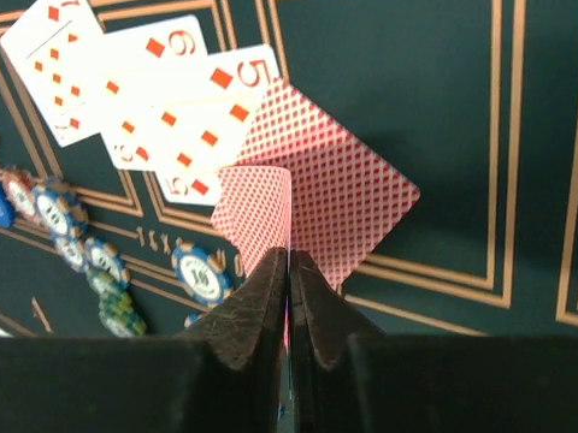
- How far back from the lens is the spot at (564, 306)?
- About 139 millimeters.
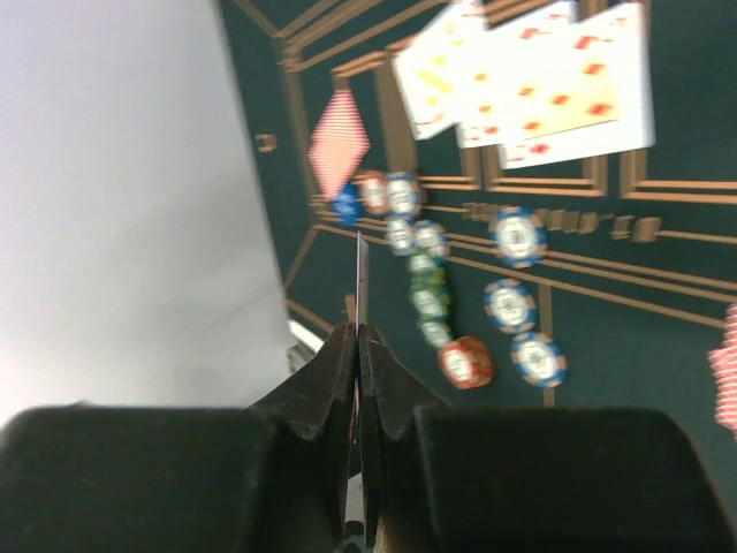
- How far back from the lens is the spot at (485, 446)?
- About 32 millimeters.
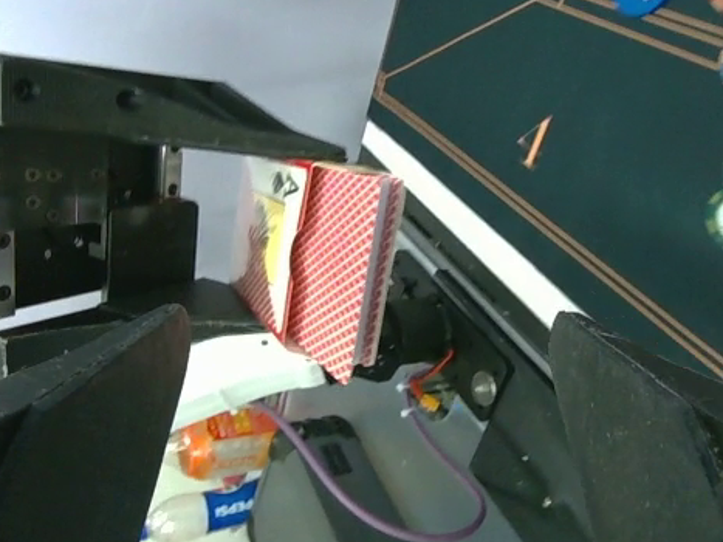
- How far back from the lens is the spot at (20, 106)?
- About 194 millimeters.
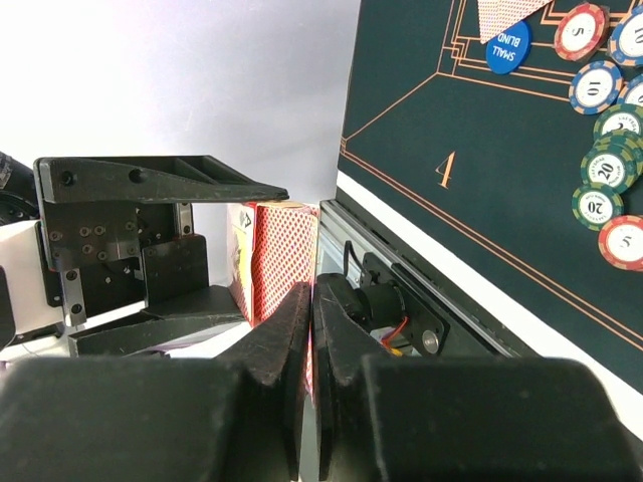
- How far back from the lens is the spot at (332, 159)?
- About 748 millimeters.
